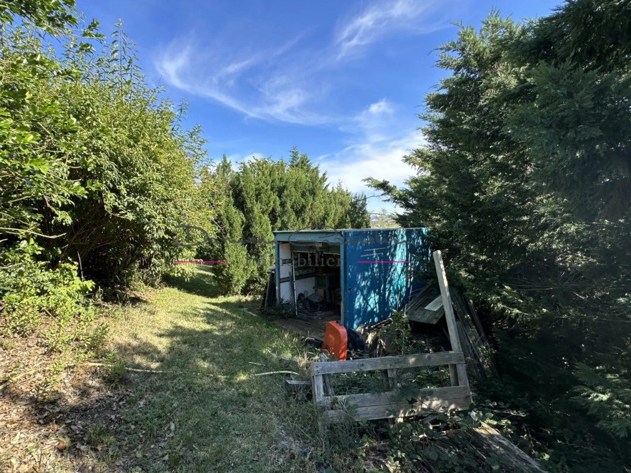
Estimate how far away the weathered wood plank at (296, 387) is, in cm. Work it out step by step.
Endpoints: (285, 385), (311, 386)
True size: about 30.7 cm
Size in pixels = sqrt((311 - 285)^2 + (386 - 385)^2) = 26 px
Focal length: about 260 px
Distance = focal length * true size / size in pixels = 260 * 30.7 / 26 = 307.0 cm
